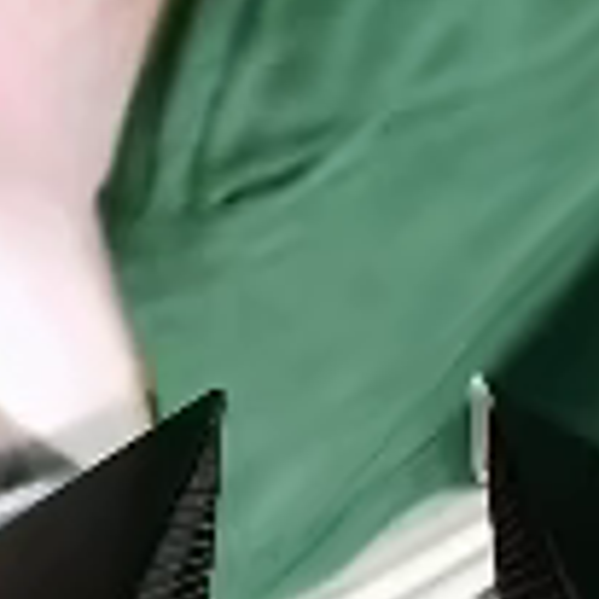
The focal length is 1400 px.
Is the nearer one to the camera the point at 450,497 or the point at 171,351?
the point at 171,351

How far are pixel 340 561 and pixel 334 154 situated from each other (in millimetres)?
182

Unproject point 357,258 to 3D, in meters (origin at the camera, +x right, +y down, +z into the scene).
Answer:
(0.014, -0.010, 0.326)

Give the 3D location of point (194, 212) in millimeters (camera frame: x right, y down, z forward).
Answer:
(-20, -17, 274)

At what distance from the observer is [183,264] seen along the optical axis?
0.285 meters

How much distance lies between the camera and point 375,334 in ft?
1.168

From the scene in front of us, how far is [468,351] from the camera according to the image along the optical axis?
393 millimetres

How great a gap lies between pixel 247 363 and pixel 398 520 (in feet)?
0.426

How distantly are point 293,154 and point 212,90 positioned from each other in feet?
0.100

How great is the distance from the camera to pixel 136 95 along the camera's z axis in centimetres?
24.5

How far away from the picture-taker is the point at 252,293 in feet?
1.020

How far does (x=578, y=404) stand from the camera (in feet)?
1.379

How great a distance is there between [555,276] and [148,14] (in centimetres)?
19.1

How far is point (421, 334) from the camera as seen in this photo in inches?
14.55

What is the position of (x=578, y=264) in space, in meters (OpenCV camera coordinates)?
(0.080, -0.010, 0.399)

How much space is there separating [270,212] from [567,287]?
0.477 feet

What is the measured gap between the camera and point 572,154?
0.350 m

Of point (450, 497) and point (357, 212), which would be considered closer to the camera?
point (357, 212)

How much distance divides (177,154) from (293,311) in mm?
76

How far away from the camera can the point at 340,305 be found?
1.102 ft
